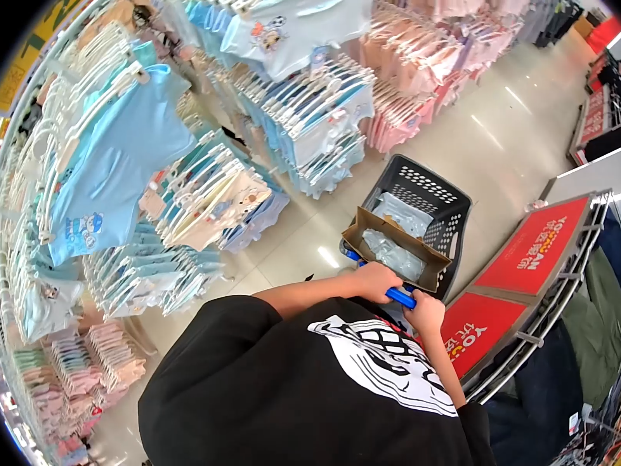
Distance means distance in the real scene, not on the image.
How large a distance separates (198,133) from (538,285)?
1.20 meters

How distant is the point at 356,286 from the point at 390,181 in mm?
798

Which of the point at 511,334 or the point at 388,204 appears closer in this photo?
the point at 511,334

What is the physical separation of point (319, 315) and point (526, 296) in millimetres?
816

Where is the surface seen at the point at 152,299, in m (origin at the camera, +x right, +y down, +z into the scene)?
(-0.547, 0.215, 0.669)

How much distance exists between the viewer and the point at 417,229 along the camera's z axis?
1.21 m

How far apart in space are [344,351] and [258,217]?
0.73 metres

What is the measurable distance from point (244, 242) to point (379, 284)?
0.64 meters

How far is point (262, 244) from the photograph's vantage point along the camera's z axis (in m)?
1.35

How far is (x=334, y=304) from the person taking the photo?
1.177 ft

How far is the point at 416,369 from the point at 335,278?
0.23m

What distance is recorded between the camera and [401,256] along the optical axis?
36.64 inches

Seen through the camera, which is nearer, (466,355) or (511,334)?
(511,334)

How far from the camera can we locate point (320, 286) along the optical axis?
0.42 meters

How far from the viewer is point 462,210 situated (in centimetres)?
82.8

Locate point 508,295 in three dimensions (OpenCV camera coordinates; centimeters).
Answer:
(74.2, 22.4, 65.2)

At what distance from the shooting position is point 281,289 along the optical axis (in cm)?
39.0

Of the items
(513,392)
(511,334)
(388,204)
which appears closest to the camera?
(513,392)

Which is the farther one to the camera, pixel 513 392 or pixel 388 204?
pixel 388 204

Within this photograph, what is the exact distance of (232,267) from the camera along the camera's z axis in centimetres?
136.5

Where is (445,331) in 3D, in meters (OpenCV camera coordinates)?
(0.592, 0.428, 0.873)

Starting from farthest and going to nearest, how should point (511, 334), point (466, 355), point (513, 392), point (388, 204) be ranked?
point (388, 204)
point (466, 355)
point (511, 334)
point (513, 392)

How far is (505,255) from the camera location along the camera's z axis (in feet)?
3.14
